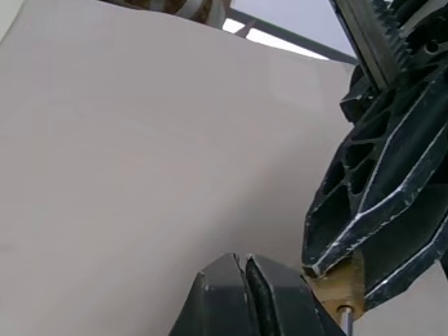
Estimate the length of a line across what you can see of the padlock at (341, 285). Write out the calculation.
Real size ≈ 1.3 cm
Edge pixels: (333, 267), (356, 319)
Size in pixels = √((356 - 333)² + (319 - 267)²) = 57 px
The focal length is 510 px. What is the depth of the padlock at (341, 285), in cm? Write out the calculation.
Depth = focal length · real size / size in pixels = 510 · 1.3 / 57 = 11.6 cm
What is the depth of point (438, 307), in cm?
34.6
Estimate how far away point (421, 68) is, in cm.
13.7
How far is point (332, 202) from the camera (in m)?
0.120
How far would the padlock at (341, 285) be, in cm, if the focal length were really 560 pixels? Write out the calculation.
Depth = focal length · real size / size in pixels = 560 · 1.3 / 57 = 12.8 cm
